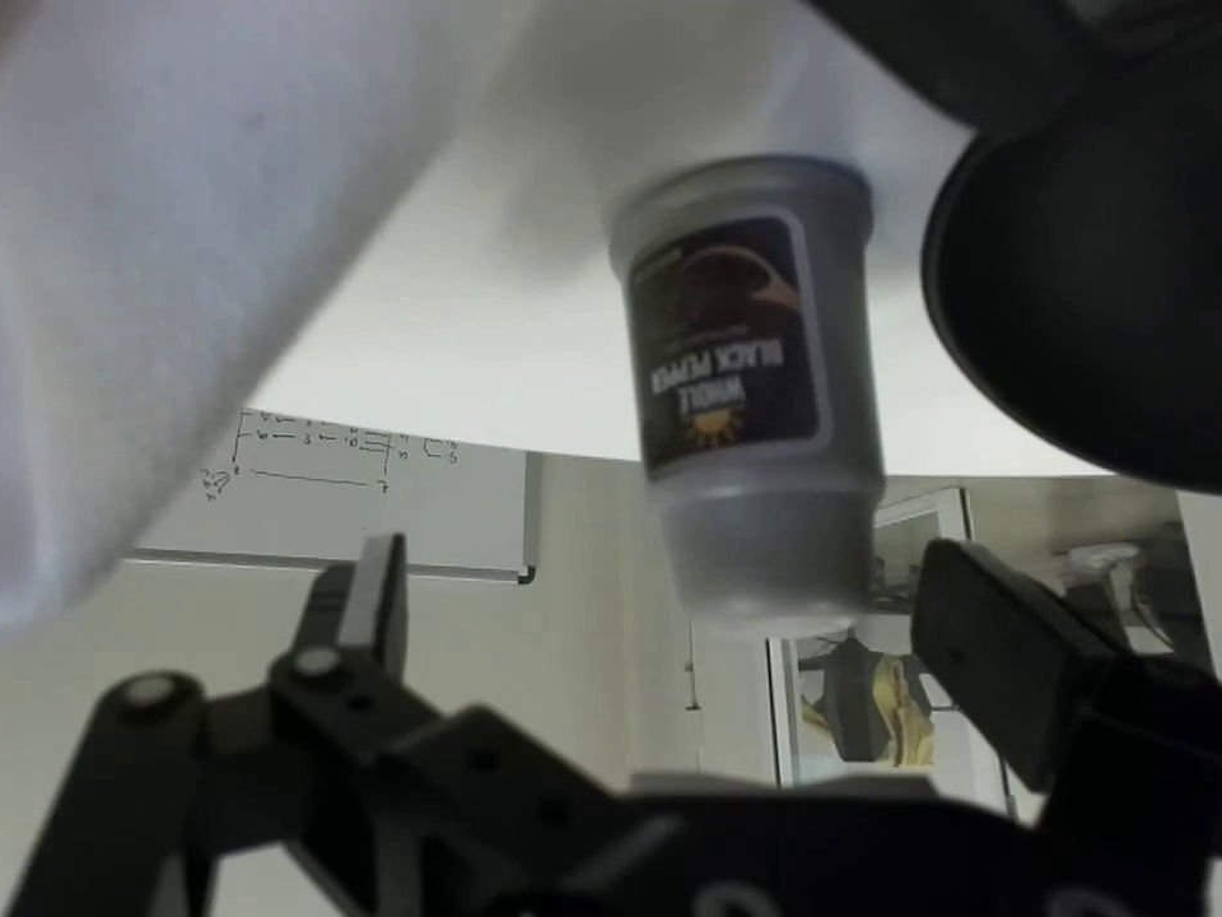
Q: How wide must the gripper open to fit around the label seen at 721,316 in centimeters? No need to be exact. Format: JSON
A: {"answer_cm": 3}
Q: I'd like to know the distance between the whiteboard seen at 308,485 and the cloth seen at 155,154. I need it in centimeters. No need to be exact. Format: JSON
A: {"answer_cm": 134}
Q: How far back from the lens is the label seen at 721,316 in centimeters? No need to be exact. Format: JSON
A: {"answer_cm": 15}
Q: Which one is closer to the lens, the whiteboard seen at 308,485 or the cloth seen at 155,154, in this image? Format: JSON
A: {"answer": "cloth"}
